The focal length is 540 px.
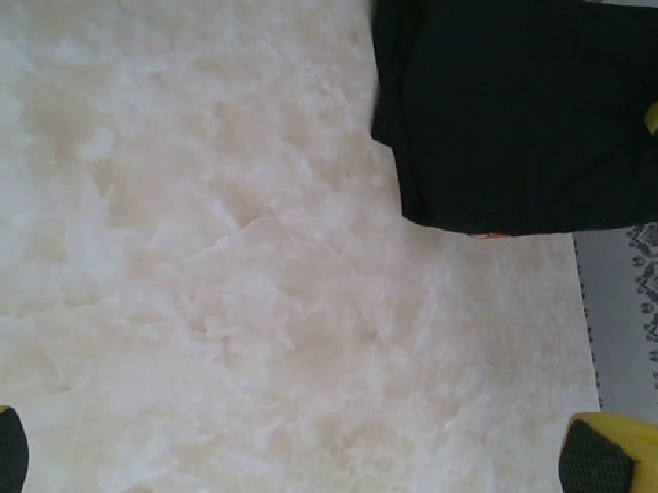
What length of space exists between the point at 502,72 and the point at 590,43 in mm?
79

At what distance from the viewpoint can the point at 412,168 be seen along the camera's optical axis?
0.490m

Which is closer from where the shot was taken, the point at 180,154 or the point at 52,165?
the point at 52,165

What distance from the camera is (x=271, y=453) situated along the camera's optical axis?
1.138 feet

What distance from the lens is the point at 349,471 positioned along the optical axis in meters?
0.389

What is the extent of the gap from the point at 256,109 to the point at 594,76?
0.309 m

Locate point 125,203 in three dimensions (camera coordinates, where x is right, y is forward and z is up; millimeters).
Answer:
(-119, 307, 25)

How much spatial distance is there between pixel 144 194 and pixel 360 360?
0.203m

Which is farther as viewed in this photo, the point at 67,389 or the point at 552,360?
the point at 552,360

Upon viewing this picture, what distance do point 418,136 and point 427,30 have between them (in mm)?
90

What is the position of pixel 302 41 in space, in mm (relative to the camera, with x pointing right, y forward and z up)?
(-21, 430, 164)

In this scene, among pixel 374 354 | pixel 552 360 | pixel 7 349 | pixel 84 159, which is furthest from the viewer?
pixel 552 360

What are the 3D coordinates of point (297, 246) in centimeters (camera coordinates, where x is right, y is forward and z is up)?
(-2.3, 39.0, 0.0)

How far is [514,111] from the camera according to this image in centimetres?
49.1

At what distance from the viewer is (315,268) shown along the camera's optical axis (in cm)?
39.9

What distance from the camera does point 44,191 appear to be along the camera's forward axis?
0.277 metres

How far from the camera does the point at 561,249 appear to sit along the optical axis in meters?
0.673

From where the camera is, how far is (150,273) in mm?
311

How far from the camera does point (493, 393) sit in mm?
526

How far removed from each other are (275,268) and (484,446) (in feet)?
0.904

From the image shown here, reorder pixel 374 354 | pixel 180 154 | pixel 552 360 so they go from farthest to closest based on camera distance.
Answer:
pixel 552 360 → pixel 374 354 → pixel 180 154

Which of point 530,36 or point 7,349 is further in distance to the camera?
point 530,36

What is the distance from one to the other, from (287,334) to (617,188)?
34.1 centimetres
